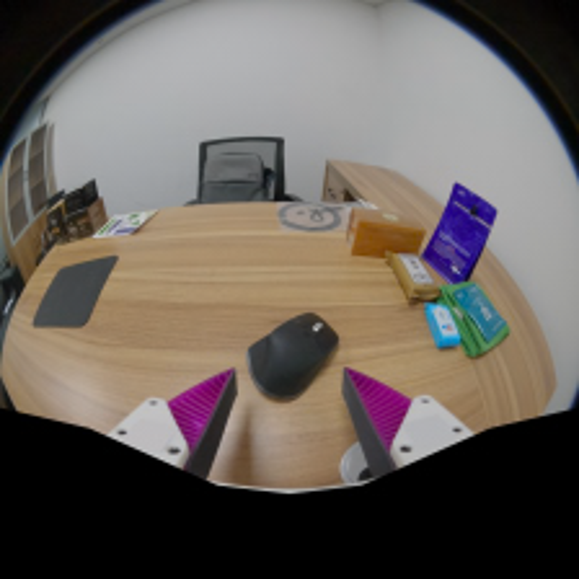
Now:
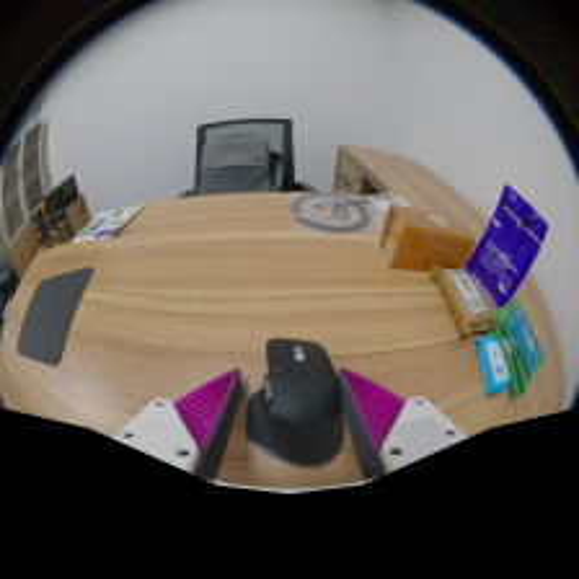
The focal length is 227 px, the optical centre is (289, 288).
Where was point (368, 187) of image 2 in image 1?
[348, 197]
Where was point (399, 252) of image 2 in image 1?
[357, 242]
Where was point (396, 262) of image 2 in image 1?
[356, 250]
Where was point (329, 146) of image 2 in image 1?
[319, 162]
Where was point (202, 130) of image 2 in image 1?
[204, 147]
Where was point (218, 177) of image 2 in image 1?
[218, 189]
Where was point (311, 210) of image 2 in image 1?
[293, 215]
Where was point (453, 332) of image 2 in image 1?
[402, 298]
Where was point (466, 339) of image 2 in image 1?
[415, 305]
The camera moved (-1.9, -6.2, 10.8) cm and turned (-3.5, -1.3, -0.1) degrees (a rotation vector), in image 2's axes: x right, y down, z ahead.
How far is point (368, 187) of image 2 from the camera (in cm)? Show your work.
In image 1: (348, 197)
Lens distortion: too large to triangulate
Estimated depth ≈ 79.1 cm
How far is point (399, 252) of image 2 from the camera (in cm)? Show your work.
In image 1: (357, 242)
Lens distortion: too large to triangulate
Estimated depth ≈ 29.7 cm
